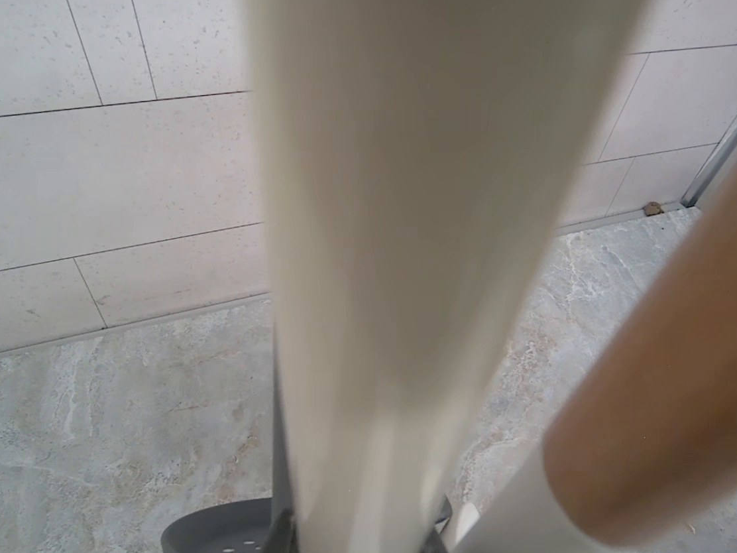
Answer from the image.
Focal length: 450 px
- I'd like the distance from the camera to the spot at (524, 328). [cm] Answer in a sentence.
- Measured from the camera, the spot at (524, 328) is 44 centimetres away.
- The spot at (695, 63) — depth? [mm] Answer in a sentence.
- The spot at (695, 63) sits 474 millimetres from the camera.
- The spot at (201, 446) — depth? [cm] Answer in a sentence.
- The estimated depth of the spot at (201, 446) from the camera is 34 centimetres.
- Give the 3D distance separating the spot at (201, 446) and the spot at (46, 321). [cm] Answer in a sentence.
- As the crow flies, the spot at (201, 446) to the spot at (46, 321) is 20 centimetres.
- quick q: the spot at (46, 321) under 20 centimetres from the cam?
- no
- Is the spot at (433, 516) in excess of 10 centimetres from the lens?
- no
